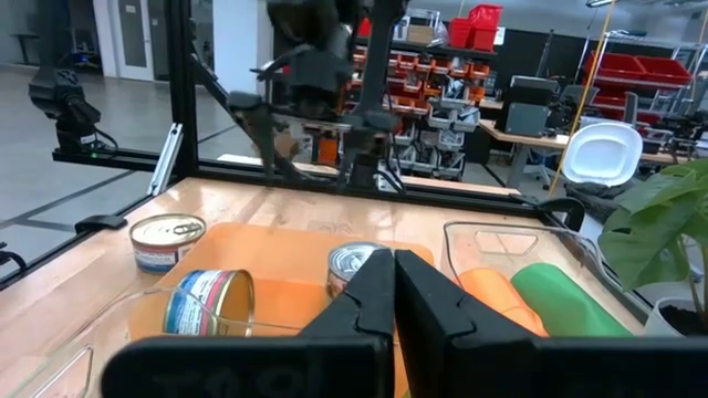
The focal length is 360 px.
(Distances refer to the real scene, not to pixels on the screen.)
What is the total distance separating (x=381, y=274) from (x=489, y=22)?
2.215 meters

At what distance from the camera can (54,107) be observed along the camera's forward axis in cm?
60.3

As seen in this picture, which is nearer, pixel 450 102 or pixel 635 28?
pixel 450 102

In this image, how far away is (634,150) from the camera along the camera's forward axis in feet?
6.000

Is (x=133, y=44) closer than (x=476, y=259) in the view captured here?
No

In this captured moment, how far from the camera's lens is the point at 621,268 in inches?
12.73

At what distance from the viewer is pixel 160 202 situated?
58.0 centimetres

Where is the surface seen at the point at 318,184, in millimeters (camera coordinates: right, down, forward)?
(-66, -33, 719)

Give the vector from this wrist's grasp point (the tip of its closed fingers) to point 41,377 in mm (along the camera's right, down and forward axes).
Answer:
(-254, 121, 170)

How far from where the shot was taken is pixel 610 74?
3.509m

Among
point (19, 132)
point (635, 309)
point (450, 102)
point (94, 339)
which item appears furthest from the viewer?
point (19, 132)

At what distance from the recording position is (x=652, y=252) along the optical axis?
1.025 ft

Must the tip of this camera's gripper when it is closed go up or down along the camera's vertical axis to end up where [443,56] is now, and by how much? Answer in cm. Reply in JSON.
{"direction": "up", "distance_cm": 81.3}

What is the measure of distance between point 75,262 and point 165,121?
2950 millimetres

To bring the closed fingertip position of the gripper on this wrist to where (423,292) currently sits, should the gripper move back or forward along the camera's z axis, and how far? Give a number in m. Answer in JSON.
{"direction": "back", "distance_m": 0.034}

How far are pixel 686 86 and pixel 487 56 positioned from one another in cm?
300.1

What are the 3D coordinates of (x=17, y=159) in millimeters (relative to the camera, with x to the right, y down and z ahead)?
(-2275, -279, 2416)

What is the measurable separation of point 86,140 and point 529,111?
2.102 m

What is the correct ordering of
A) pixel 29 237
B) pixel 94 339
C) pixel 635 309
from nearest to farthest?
1. pixel 94 339
2. pixel 635 309
3. pixel 29 237

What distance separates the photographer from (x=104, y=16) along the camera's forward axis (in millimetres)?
3558

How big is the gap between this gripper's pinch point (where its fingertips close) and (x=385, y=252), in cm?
0.8

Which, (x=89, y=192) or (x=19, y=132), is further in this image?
(x=19, y=132)

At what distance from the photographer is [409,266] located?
8.9 cm

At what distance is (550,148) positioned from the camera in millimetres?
2131

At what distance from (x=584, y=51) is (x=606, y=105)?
0.578 m

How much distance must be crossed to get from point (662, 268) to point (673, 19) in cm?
470.8

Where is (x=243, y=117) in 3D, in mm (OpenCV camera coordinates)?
(-115, -89, 382)
